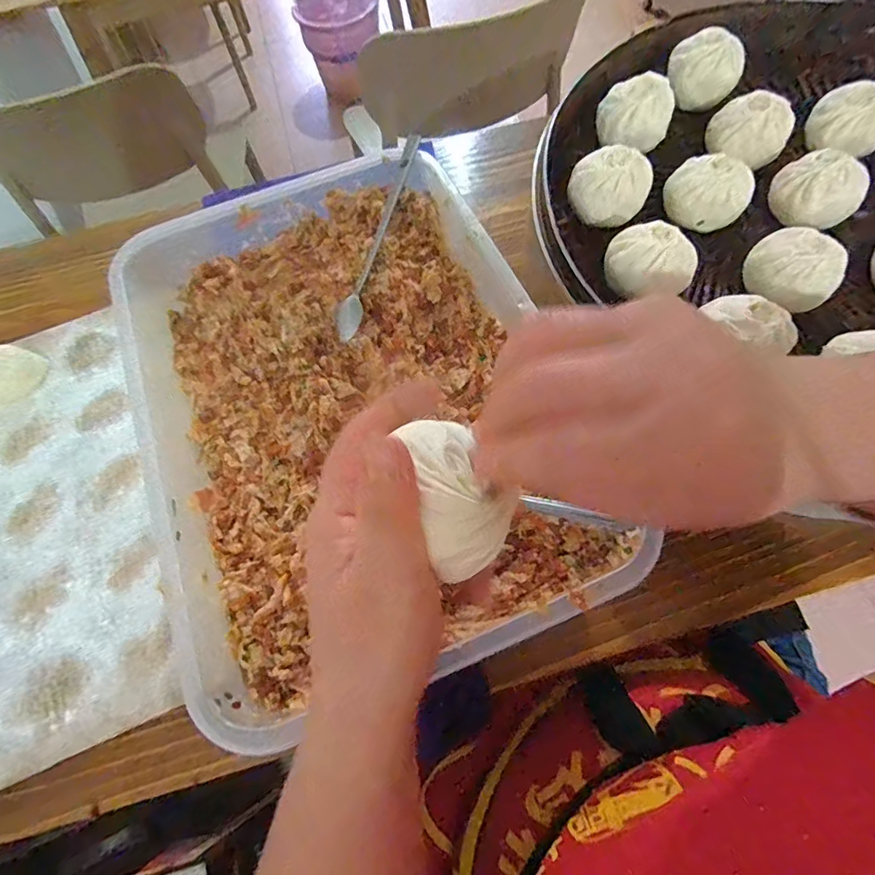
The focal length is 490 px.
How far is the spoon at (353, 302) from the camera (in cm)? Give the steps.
Opposite edges: (412, 134), (343, 343)
Actual span across the line of sight: about 17.7 cm
Span in pixels = sqrt((412 - 343)^2 + (343 - 134)^2) = 220 px
Distance = focal length * actual span / span in pixels = 490 * 17.7 / 220 = 39.4 cm
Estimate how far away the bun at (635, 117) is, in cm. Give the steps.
Opposite edges: (645, 72), (645, 153)
Actual span across the line of sight: about 7.4 cm
Span in pixels = 153 - 72 = 81 px
Distance = focal length * actual span / span in pixels = 490 * 7.4 / 81 = 44.8 cm
